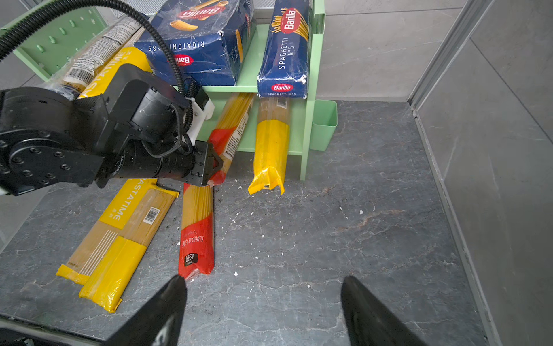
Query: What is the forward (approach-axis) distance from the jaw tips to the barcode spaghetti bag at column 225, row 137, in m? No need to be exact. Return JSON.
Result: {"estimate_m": 0.31}
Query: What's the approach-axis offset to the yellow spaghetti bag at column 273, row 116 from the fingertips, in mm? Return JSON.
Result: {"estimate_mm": 377}
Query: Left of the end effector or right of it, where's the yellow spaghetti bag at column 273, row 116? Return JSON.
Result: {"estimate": "right"}
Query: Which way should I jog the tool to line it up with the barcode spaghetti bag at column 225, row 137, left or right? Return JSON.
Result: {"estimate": "left"}
